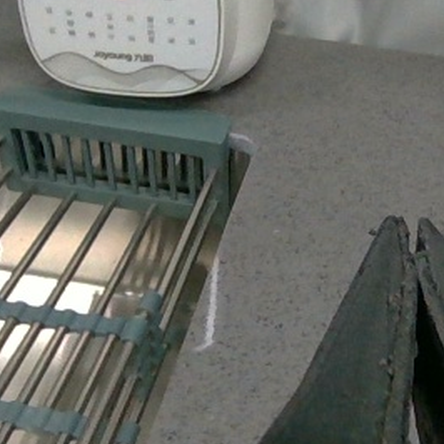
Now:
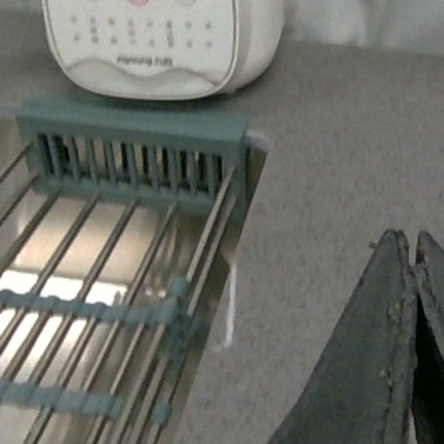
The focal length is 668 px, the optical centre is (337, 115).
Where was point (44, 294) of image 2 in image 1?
[11, 299]
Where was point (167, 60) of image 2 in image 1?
[148, 56]
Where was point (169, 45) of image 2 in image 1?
[150, 41]
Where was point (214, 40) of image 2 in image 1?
[197, 37]
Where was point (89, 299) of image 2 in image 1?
[59, 306]
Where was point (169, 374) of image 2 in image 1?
[137, 392]
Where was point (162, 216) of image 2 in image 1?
[141, 216]
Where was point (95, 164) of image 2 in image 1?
[72, 162]
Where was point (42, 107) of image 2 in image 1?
[16, 101]
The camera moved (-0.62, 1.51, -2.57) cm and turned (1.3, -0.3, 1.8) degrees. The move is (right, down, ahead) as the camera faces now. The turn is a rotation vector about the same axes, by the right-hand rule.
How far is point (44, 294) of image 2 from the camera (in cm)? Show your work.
Match in image 1: (11, 299)
Lens distortion: small
Without the rotation = (11, 299) rotated by (-1.3, 0.3, -1.8) degrees = (19, 325)
Disparity in y = 325 - 294 = 31 px
Pixels from centre = 325 - 115 = 210 px
Depth = (focal length * move down - pixels from centre * move ahead) / disparity = (668 * 1.51 - 210 * (-2.57)) / 31 = (1008.68 - (-539.7)) / 31 = 1548.38 / 31 = 49.9 cm
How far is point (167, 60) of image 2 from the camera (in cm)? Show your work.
Match in image 1: (148, 56)
Lens distortion: small
Without the rotation = (148, 56) rotated by (-1.3, 0.3, -1.8) degrees = (151, 77)
Disparity in y = 77 - 60 = 17 px
Pixels from centre = 77 - 115 = -38 px
Depth = (focal length * move down - pixels from centre * move ahead) / disparity = (668 * 1.51 - (-38) * (-2.57)) / 17 = (1008.68 - 97.66) / 17 = 911.02 / 17 = 53.6 cm
